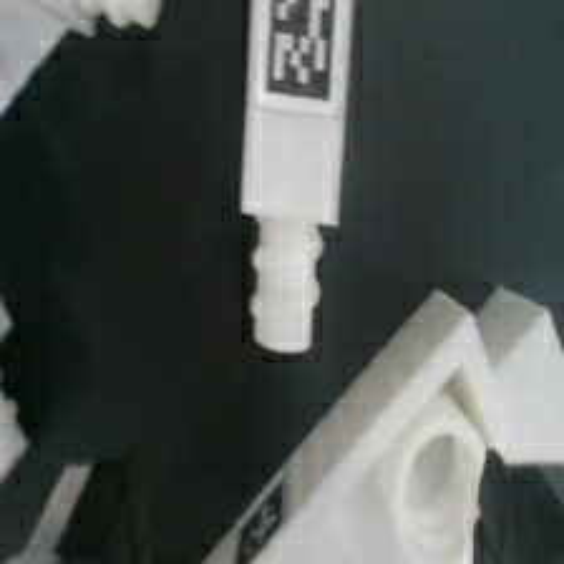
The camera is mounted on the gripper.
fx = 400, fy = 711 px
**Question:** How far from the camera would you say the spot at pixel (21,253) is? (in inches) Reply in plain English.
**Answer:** Looking through the camera, the spot at pixel (21,253) is about 6.1 inches away.

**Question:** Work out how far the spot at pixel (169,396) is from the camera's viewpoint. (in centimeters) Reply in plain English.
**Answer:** The camera is separated from the spot at pixel (169,396) by 15.9 centimeters.

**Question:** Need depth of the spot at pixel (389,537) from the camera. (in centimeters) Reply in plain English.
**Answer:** Seen from the camera, the spot at pixel (389,537) lies at a depth of 16.2 centimeters.

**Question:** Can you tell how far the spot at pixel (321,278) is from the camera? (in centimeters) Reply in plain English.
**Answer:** The spot at pixel (321,278) sits 15.6 centimeters from the camera.

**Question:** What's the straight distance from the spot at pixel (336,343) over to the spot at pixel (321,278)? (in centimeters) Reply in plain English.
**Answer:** The spot at pixel (321,278) lies at a distance from the spot at pixel (336,343) of about 1.6 centimeters.

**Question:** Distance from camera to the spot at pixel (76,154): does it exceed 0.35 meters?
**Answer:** No.

